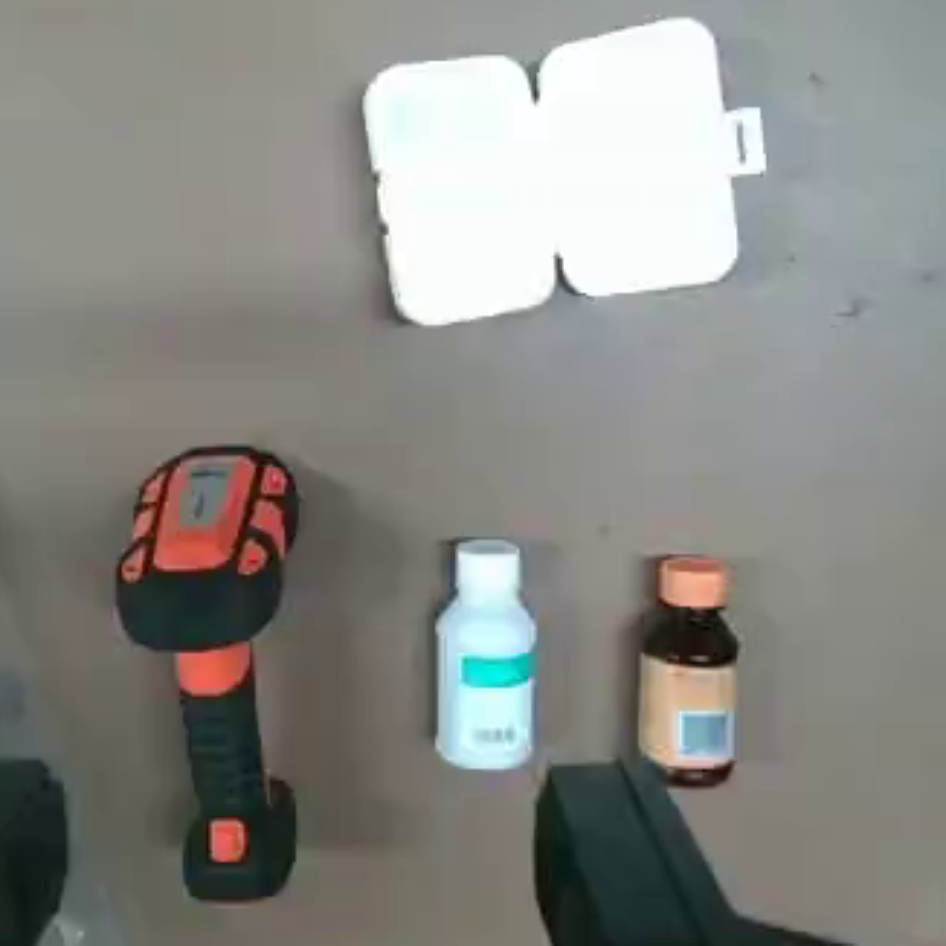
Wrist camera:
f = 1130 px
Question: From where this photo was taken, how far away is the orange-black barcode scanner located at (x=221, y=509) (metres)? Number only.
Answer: 0.482

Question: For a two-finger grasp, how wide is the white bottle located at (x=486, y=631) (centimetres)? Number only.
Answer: 4.3

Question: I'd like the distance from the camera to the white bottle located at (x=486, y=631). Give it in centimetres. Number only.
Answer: 50.3

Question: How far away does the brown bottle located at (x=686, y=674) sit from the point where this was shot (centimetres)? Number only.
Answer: 49.8

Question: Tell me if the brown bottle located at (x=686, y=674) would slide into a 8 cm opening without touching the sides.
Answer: yes

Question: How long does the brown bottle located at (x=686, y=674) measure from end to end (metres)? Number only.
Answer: 0.102

